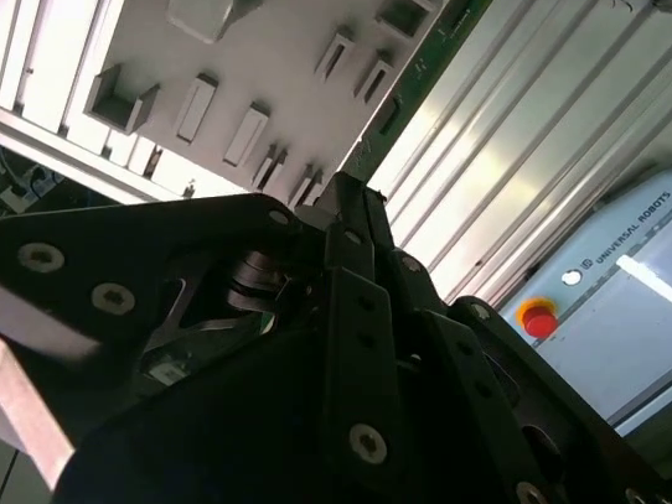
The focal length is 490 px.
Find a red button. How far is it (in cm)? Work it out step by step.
Position in the image: (541, 323)
Opposite edges: (530, 309), (548, 335)
Apparent size = √((548 - 530)² + (335 - 309)²) = 32 px
True size ≈ 3.0 cm
Depth = focal length · true size / apparent size = 490 · 3.0 / 32 = 45.9 cm
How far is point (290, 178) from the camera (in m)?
0.435
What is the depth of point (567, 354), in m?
0.498
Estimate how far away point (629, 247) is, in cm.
42.9
